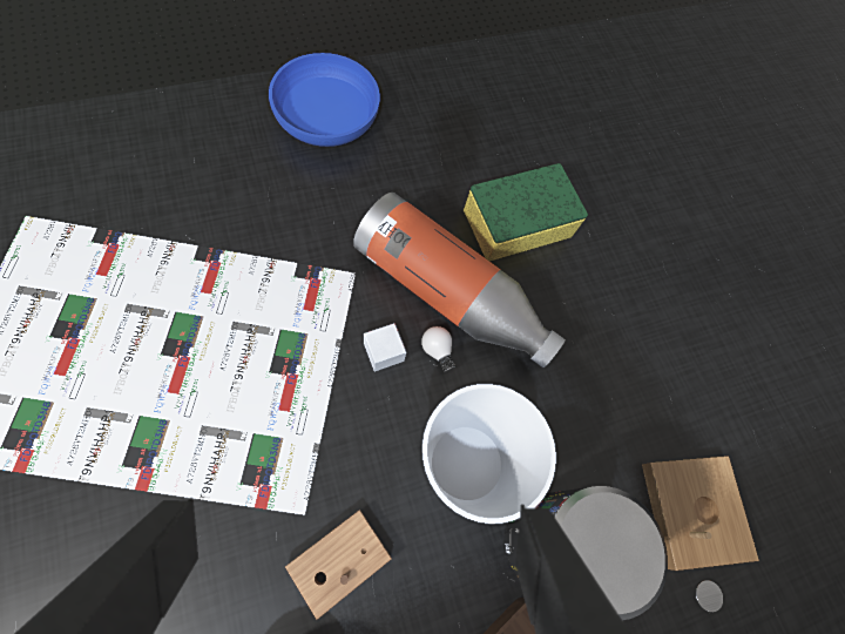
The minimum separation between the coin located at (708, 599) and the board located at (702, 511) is 1.1 cm.
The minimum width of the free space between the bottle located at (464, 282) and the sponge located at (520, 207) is 2.1 cm.
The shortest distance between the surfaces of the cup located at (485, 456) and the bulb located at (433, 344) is 4.1 cm.
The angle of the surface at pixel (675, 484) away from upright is 90°.
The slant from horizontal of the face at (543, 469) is 80°.
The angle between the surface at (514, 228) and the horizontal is 1°.
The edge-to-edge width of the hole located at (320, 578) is 0.9 cm.
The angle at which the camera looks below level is 68°.
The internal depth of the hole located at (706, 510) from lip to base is 0.7 cm.
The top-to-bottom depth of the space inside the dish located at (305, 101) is 2.1 cm.
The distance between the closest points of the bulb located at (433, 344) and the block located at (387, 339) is 1.8 cm.
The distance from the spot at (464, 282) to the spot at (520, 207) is 10.7 cm.
